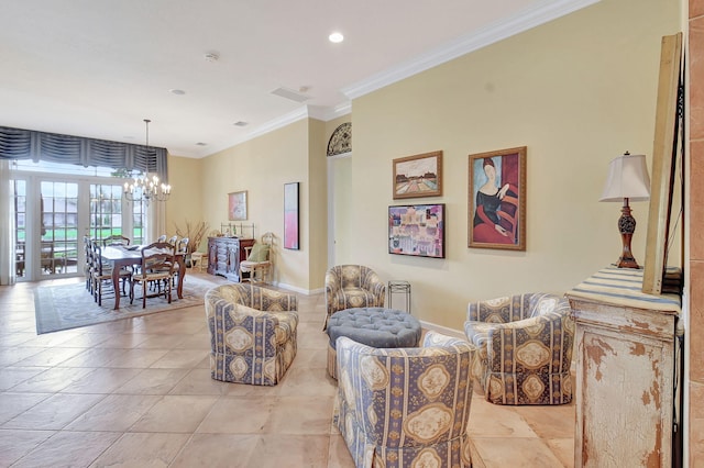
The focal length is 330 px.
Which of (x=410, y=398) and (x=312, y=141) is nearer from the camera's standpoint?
(x=410, y=398)

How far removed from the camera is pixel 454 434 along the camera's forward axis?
1678 millimetres

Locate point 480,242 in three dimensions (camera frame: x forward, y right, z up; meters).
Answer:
(3.49, 1.35, -0.09)

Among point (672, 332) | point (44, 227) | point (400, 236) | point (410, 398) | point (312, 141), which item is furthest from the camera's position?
point (44, 227)

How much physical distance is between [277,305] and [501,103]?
3.02 m

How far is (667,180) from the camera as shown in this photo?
1.22 meters

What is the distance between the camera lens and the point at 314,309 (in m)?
5.11

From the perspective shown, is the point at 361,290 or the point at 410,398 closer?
the point at 410,398

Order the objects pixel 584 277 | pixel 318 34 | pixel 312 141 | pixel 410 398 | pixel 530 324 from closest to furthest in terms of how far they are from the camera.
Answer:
pixel 410 398, pixel 530 324, pixel 584 277, pixel 318 34, pixel 312 141

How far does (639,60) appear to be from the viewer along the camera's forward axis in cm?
258

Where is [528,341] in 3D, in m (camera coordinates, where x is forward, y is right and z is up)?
(2.36, 1.26, -0.76)

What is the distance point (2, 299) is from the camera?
573cm

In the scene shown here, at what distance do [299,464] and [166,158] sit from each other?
911cm

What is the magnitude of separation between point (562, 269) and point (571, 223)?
416mm

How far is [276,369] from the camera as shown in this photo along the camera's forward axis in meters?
2.75

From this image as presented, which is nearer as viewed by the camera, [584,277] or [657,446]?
[657,446]

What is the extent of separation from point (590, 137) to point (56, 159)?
9.77 metres

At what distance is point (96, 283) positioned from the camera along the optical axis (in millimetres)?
5512

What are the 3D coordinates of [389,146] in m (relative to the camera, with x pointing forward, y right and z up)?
(4.41, 0.50, 1.16)

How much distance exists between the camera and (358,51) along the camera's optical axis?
3822mm

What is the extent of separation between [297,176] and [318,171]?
1.44ft

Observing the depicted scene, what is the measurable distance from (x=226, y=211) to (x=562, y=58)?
7.53 meters

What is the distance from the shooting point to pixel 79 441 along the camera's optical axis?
2.05m
